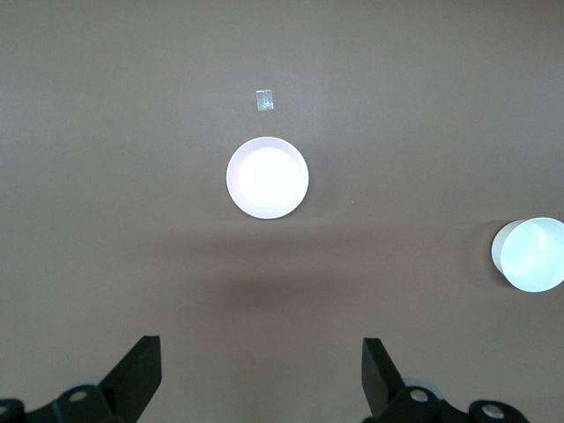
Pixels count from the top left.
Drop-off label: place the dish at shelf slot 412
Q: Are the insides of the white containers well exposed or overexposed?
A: Overexposed, nearly pure white
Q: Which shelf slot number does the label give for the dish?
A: Slot 412
Q: What's nearer the camera in this picture, the white bowl at pixel (529, 254) or the spot at pixel (99, 389)? Return JSON.
A: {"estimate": "spot at pixel (99, 389)"}
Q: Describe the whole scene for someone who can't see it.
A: A plain greyish-brown surface is seen from above, with a round white dish near the middle and a pale, bluish-white cup or bowl at the right edge. A small, shiny, clear-looking square lies just above the dish. Two black gripper fingers reach in from the bottom corners.
Q: Give an estimate of the distance between the spot at pixel (99, 389) and the white bowl at pixel (529, 254). Answer in meters. Return JSON.
A: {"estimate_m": 0.646}
Q: Tell me the distance from the camera to the spot at pixel (190, 155). Answer in meters. Return JSON.
A: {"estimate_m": 0.535}
Q: What's the camera's distance to the spot at pixel (62, 132)? Answer in meters. Return JSON.
A: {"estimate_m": 0.525}
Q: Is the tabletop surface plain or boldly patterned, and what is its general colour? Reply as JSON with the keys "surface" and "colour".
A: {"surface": "plain", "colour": "greyish brown"}
